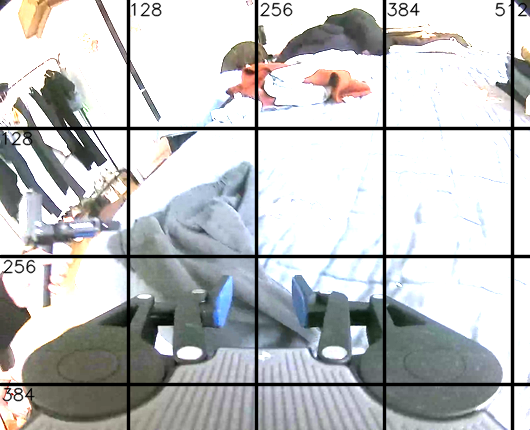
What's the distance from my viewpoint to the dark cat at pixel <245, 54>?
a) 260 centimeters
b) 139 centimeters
b
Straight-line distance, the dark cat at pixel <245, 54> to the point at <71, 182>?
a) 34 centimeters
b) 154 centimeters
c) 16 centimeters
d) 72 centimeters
b
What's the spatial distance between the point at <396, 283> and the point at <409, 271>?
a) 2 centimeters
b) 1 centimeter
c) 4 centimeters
a
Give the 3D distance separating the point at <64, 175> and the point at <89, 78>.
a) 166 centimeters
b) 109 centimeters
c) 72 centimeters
c
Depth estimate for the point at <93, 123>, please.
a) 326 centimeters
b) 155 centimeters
b
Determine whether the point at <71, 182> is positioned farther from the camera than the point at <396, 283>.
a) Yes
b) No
a
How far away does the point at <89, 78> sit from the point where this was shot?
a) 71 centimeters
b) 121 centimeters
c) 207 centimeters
b
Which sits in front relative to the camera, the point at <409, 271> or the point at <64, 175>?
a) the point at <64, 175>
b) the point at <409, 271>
b
